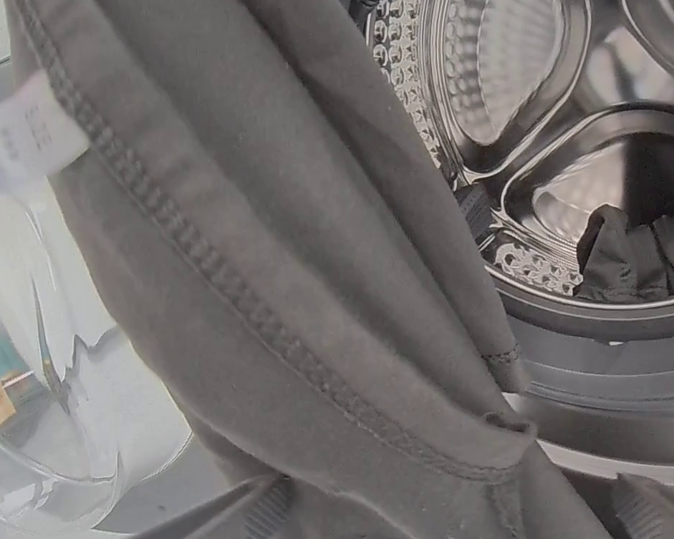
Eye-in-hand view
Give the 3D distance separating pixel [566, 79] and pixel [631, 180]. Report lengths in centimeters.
They're about 13.6 centimeters apart.
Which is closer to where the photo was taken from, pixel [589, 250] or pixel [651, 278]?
Closer: pixel [651, 278]
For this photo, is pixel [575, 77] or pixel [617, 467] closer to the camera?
That's pixel [617, 467].
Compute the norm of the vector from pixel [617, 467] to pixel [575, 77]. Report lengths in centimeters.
My estimate is 37.6 centimeters.
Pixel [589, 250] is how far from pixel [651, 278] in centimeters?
That's roughly 5.7 centimeters.
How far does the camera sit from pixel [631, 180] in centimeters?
That's 32.2 centimeters.
